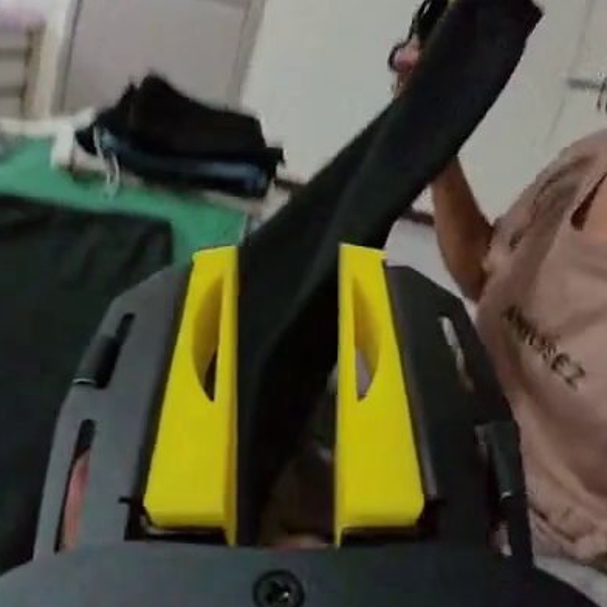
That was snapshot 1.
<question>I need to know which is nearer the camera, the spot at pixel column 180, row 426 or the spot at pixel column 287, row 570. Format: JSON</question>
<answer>{"result": "spot at pixel column 287, row 570"}</answer>
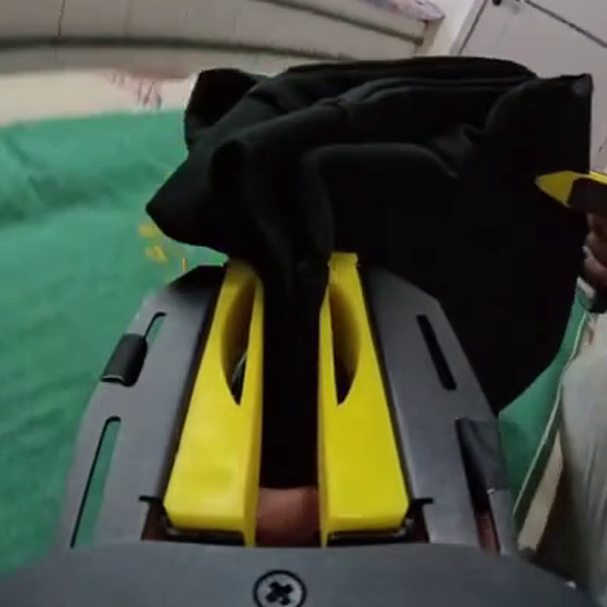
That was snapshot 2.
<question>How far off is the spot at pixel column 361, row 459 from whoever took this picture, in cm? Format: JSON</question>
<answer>{"result_cm": 7.4}</answer>
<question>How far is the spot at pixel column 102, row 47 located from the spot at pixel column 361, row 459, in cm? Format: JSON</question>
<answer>{"result_cm": 157.4}</answer>
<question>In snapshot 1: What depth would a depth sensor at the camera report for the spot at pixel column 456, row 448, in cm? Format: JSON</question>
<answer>{"result_cm": 7.4}</answer>
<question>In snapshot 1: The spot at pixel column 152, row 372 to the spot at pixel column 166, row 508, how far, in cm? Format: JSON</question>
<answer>{"result_cm": 2.8}</answer>
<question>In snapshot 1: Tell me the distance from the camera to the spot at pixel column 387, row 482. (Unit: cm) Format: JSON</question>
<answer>{"result_cm": 7.0}</answer>
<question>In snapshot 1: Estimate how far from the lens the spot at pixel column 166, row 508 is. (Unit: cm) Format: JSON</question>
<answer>{"result_cm": 6.5}</answer>
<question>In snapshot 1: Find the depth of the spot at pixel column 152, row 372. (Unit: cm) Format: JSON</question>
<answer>{"result_cm": 8.4}</answer>
